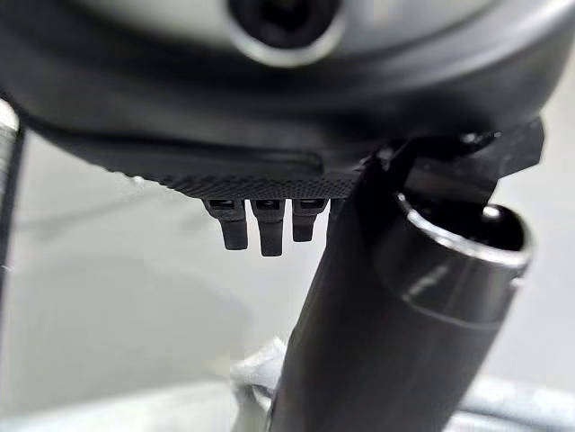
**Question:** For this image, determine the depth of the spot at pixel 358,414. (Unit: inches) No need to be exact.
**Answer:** 3 inches.

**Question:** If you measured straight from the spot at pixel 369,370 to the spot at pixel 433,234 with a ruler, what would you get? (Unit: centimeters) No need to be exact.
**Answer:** 4 centimeters.

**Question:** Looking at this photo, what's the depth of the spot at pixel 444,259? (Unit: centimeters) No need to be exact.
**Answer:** 6 centimeters.

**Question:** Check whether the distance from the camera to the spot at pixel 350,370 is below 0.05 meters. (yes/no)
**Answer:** No.

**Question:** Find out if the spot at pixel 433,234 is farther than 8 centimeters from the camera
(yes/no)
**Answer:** No.

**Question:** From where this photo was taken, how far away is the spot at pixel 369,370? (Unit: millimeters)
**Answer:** 79 millimeters.

